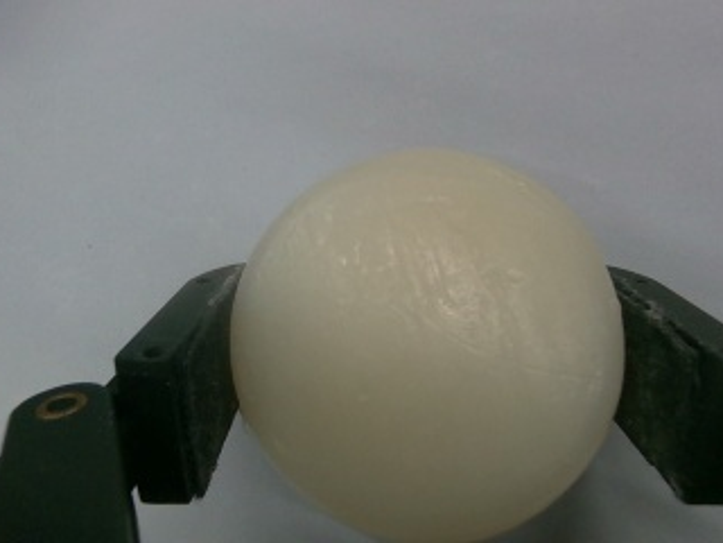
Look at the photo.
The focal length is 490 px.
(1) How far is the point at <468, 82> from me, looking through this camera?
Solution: Estimated at 0.121 m.
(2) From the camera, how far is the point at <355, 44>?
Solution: Roughly 0.129 m.
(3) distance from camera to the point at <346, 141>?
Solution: 0.121 m or so.
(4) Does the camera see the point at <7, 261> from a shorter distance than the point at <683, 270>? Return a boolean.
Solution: False
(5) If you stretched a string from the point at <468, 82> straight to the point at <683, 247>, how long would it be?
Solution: Best guess: 0.062 m.
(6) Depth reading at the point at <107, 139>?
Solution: It's about 0.132 m away.
